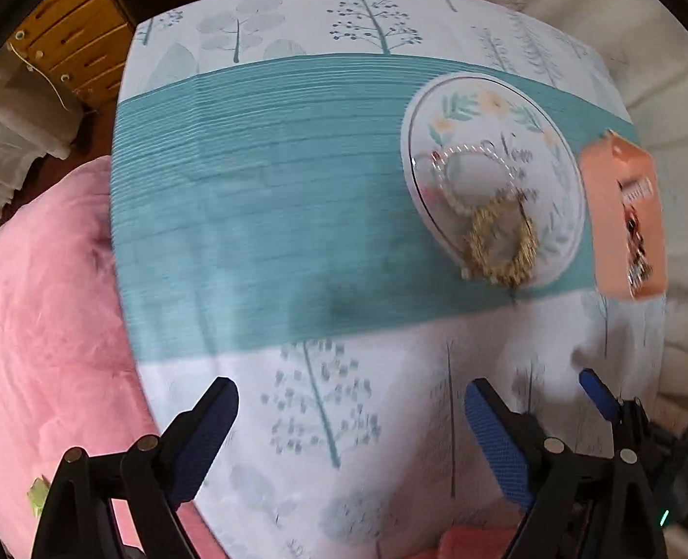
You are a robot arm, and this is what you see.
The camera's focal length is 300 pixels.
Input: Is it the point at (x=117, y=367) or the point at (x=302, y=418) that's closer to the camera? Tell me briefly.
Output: The point at (x=302, y=418), it seems.
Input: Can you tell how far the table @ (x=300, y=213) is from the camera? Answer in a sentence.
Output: I'd estimate 20cm.
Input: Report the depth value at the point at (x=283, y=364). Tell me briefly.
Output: Roughly 20cm from the viewpoint.
